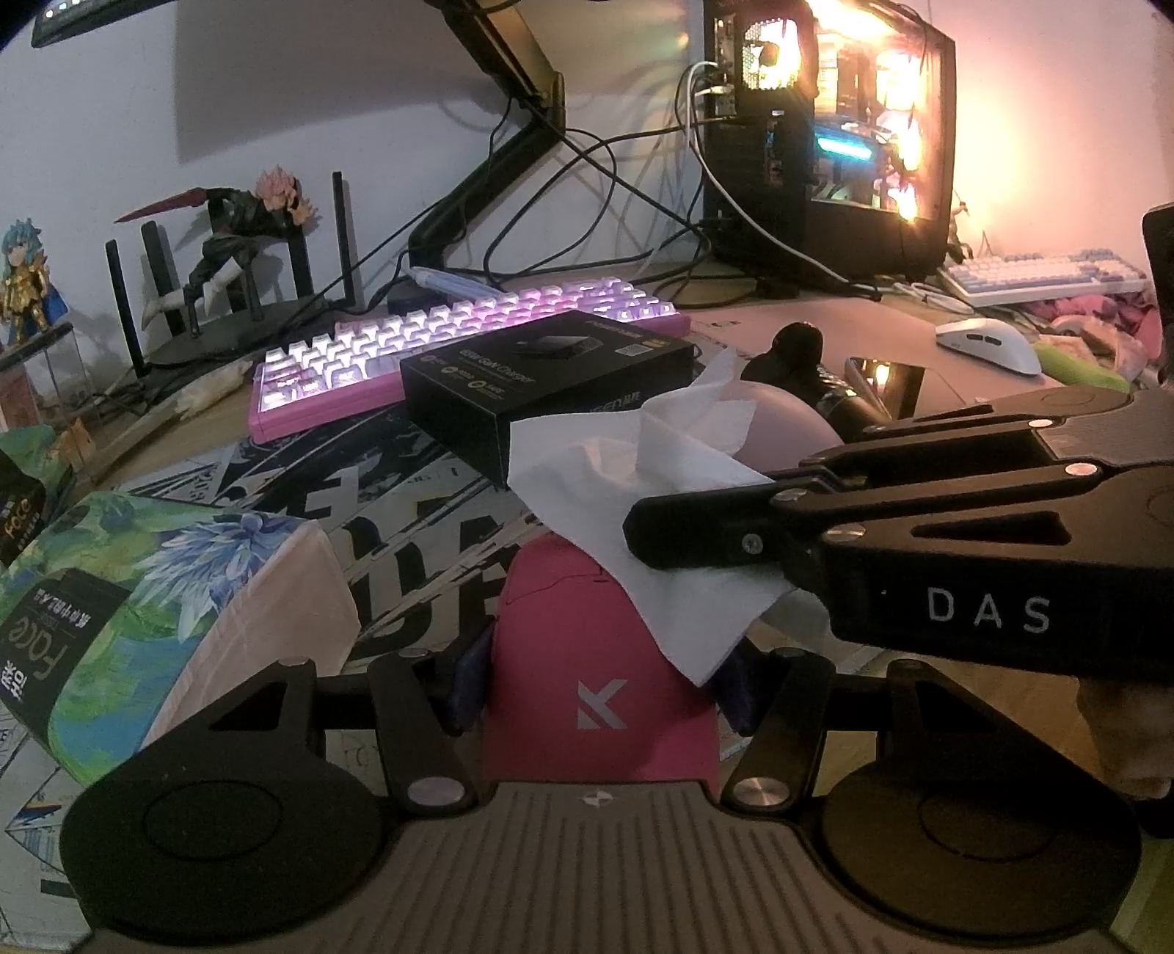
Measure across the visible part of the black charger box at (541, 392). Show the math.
True size ≈ 14.9 cm
Edge pixels: (426, 432), (687, 342)
Apparent size = √((687 - 426)² + (432 - 342)²) = 276 px
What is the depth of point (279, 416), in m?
0.283
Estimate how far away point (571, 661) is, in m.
0.123
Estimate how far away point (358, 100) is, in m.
0.441
